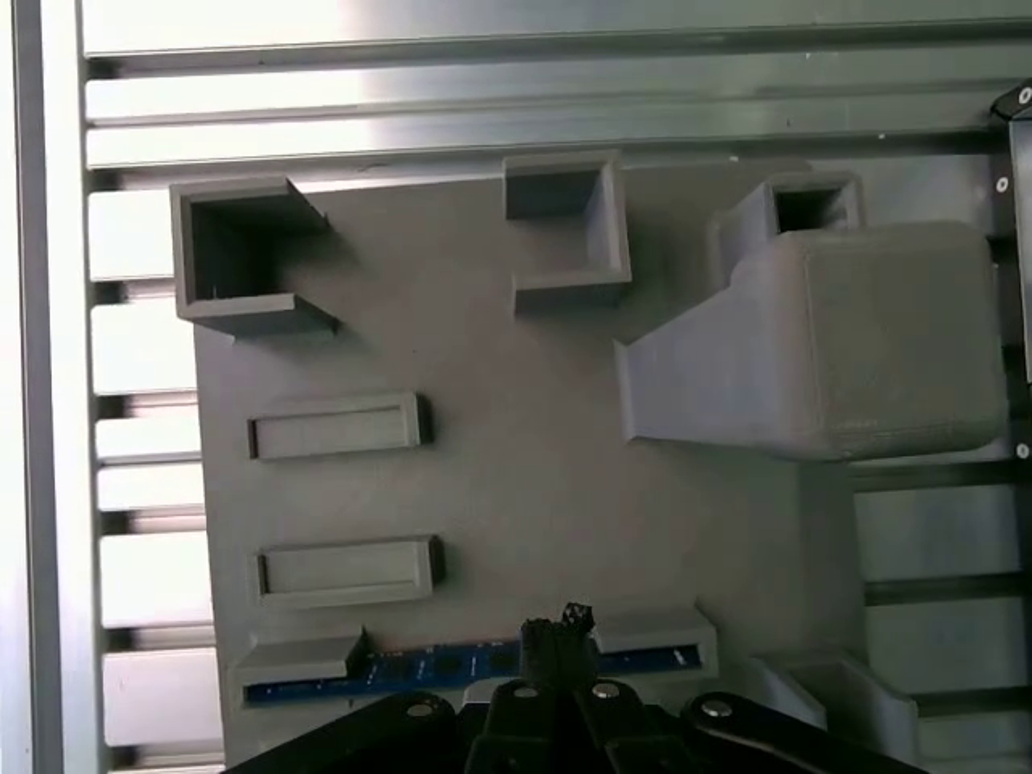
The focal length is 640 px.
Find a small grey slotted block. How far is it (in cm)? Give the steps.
Position in the image: (231, 224)
Opposite edges: (249, 181), (258, 335)
Span in pixels = √((258 − 249)² + (335 − 181)²) = 154 px
Actual span ≈ 4.7 cm
Depth = focal length × actual span ÷ span in pixels = 640 × 4.7 ÷ 154 = 19.5 cm
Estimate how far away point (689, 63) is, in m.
0.225
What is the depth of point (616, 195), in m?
0.179
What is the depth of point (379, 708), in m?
0.110
